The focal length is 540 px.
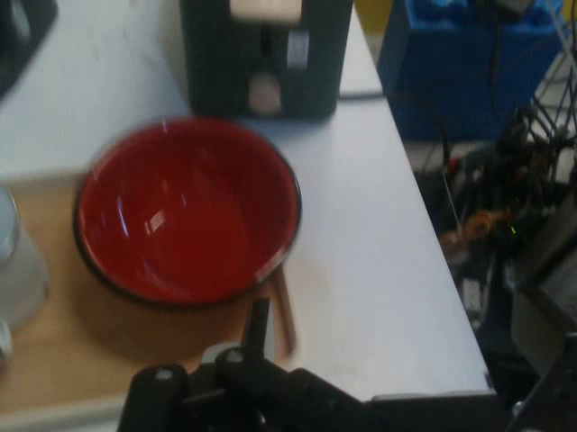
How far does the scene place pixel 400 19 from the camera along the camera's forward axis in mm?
1055

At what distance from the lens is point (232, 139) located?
0.420 m

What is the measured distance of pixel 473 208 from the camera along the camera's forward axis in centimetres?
81.1

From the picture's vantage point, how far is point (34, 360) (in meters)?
0.376

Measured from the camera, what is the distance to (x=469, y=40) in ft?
3.337

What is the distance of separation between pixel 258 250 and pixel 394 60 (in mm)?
809

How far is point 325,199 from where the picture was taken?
46.7 cm

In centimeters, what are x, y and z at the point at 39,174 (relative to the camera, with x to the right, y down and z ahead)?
(-20.6, -3.4, 45.3)

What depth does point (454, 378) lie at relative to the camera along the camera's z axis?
391mm

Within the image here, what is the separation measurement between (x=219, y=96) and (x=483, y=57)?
0.746 m

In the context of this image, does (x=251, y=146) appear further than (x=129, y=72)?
No

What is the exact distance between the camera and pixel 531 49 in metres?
1.040

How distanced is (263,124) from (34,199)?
0.674 ft

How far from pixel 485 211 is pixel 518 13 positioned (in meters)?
0.402

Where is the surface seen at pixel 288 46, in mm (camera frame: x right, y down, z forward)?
(-1, -134, 431)

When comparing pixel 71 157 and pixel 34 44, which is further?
pixel 34 44

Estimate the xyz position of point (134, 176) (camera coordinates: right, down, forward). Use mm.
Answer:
(-117, -29, 414)

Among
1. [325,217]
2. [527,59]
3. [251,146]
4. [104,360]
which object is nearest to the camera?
[104,360]

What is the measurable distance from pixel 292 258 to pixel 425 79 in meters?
0.781

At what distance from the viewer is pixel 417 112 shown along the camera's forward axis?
118.4 cm

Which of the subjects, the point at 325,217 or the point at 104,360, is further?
the point at 325,217

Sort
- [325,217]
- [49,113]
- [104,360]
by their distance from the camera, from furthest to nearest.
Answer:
[49,113] > [325,217] > [104,360]

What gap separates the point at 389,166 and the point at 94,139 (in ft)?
0.867
